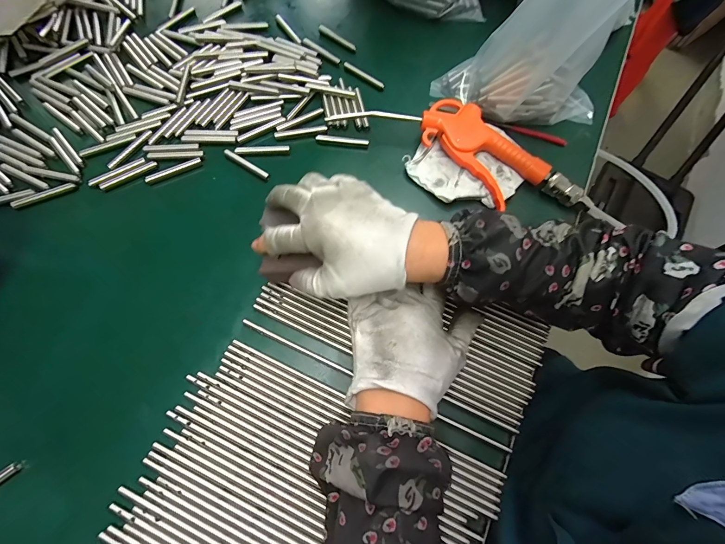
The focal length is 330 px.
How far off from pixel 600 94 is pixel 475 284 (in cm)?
34.0

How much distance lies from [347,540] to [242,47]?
1.632 ft

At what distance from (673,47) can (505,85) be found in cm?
199.7

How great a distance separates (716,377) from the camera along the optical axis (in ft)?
0.60

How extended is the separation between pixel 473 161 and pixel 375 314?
0.19 metres

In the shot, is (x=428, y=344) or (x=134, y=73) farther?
(x=134, y=73)

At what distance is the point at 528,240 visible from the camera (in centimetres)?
24.9

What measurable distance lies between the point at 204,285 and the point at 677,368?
1.212 feet

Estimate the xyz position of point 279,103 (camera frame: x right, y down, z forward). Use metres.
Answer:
(-0.095, -0.193, 0.383)

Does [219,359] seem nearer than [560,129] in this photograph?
Yes

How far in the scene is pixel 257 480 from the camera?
26.2 centimetres

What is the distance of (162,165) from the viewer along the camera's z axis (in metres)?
0.35

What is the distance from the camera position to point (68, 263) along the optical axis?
12.97 inches

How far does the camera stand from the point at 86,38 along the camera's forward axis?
40.9 cm

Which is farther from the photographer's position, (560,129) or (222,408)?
(560,129)

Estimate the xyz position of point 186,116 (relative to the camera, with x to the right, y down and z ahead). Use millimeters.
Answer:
(-198, -175, 375)

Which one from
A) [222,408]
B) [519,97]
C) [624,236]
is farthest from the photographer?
[519,97]

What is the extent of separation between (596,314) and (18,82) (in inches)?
25.39

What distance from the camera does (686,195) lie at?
48.68 inches

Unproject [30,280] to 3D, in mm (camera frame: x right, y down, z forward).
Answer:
(-322, 8, 325)

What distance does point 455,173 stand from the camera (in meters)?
0.35

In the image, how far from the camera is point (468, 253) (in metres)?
0.24

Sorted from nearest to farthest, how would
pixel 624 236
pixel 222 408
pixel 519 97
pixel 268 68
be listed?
pixel 624 236
pixel 222 408
pixel 519 97
pixel 268 68
